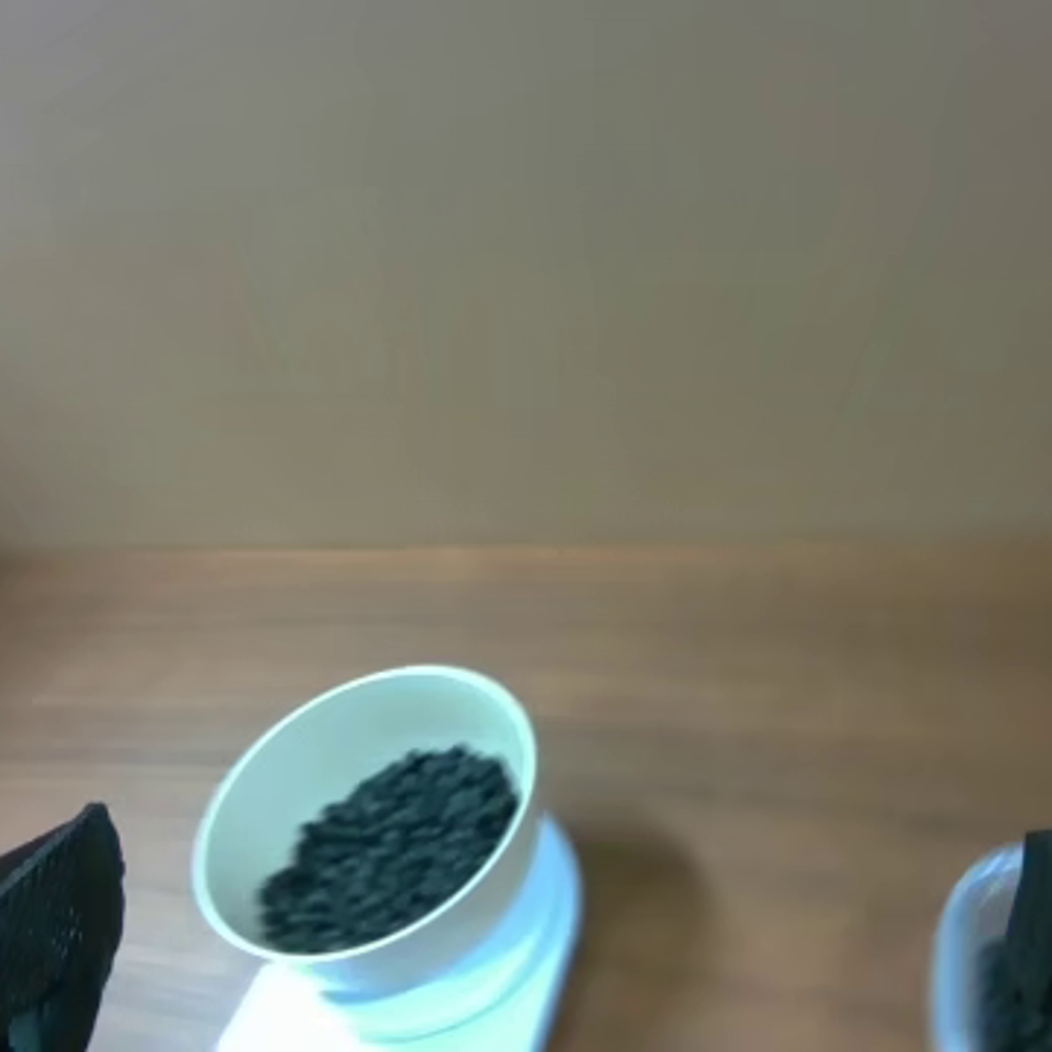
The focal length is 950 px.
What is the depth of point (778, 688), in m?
0.573
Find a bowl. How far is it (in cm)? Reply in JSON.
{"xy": [428, 705], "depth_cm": 51.7}
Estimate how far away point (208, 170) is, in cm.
62.9
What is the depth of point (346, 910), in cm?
45.8
